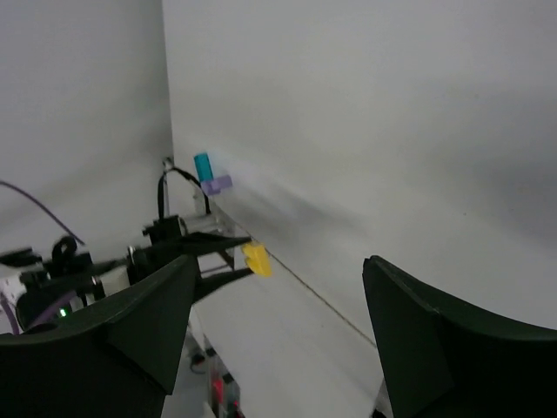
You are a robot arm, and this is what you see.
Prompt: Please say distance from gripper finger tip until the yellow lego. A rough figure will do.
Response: About 21 cm.

